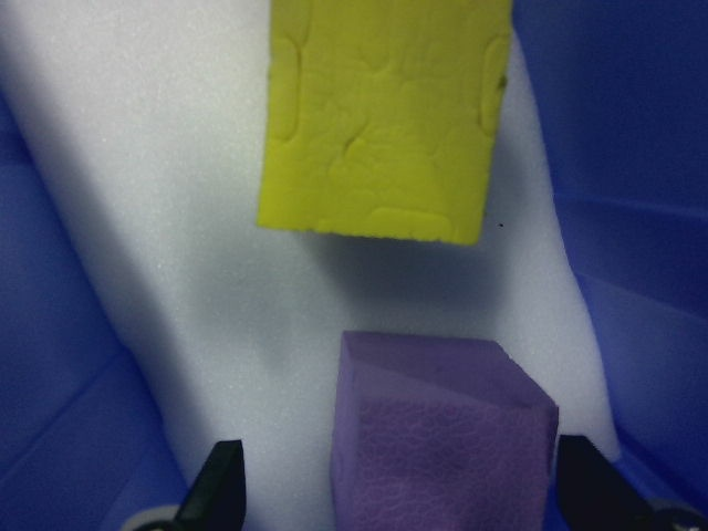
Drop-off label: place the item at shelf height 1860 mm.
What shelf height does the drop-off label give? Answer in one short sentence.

The label gives a shelf height of 1860 mm.

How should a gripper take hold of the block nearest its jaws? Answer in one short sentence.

Center the jaws on its two opposite sides and close them gently so it doesn't get dented or twist.

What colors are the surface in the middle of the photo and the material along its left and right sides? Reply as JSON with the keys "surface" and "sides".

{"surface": "white", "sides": "blue"}

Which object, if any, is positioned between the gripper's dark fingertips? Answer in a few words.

A purple block

camera to the surface at x=526, y=24 distance pls
I need it in millimetres.

about 176 mm

